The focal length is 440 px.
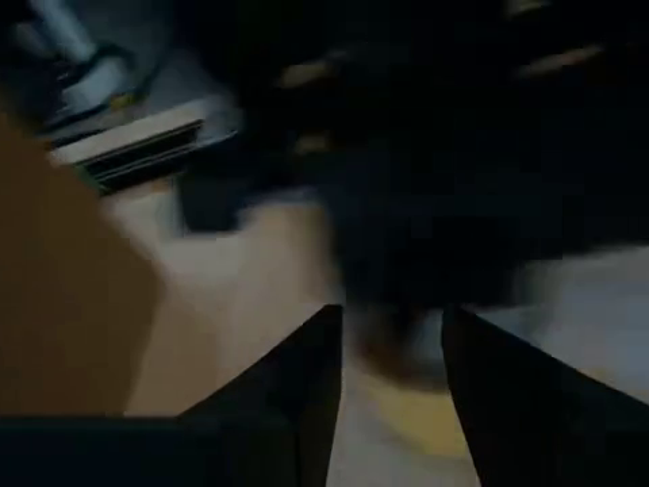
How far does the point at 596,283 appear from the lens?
0.263 m

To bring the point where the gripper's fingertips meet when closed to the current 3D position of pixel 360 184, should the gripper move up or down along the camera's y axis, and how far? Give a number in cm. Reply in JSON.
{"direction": "up", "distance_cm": 4.0}

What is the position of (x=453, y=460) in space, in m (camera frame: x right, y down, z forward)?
(0.069, 0.116, 0.227)

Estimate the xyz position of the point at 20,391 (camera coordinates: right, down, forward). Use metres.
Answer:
(-0.168, 0.082, 0.249)

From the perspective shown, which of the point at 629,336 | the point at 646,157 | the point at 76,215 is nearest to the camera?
the point at 646,157

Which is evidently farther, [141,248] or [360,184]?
[141,248]

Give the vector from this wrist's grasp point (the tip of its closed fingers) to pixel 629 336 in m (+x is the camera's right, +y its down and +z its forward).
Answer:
(0.156, 0.032, 0.127)

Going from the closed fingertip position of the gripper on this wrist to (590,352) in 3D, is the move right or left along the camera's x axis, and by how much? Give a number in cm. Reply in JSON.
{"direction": "right", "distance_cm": 13.4}

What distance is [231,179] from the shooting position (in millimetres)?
156

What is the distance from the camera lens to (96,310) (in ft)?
1.047

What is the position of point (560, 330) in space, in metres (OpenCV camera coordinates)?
(0.141, 0.052, 0.252)

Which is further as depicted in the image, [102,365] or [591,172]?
[102,365]

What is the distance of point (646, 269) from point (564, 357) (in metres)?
0.080

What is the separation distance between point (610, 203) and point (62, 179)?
33.4cm

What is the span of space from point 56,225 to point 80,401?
4.60 inches

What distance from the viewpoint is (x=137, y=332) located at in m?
0.358

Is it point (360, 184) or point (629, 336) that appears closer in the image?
point (360, 184)

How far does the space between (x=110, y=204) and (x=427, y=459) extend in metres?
0.483

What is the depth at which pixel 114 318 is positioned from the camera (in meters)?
0.336

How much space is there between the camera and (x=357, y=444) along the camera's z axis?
252 mm

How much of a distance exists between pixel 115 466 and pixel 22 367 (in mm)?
270

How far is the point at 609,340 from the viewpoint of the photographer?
0.780 feet

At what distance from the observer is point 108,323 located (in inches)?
12.92

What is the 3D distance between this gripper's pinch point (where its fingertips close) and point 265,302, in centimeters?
25.4

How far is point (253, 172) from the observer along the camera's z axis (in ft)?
0.507

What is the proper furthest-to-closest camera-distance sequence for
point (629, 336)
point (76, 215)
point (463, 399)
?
point (76, 215)
point (629, 336)
point (463, 399)

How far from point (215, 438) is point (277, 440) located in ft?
0.058
